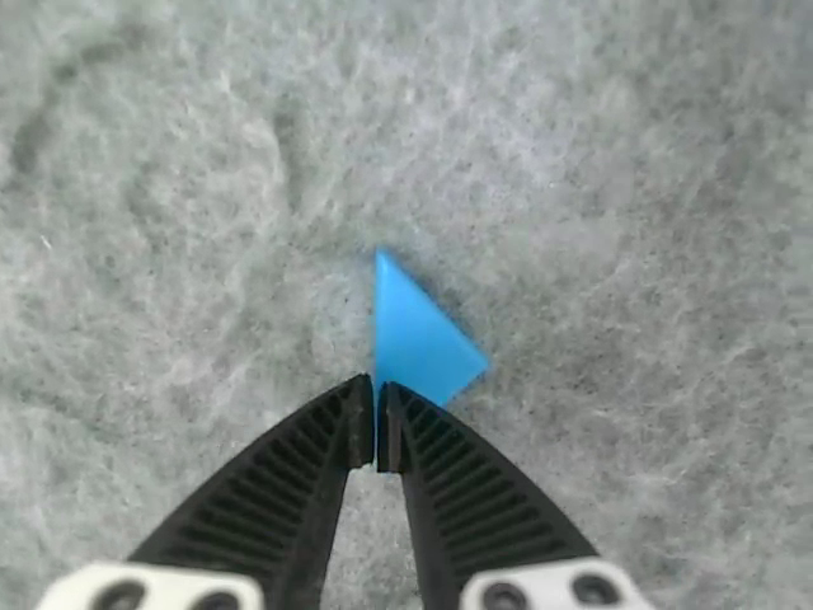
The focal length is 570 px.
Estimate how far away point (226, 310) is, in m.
0.122
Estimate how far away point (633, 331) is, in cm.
13.3
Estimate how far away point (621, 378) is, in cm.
13.6
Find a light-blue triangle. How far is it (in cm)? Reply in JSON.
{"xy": [424, 355], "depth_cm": 12.3}
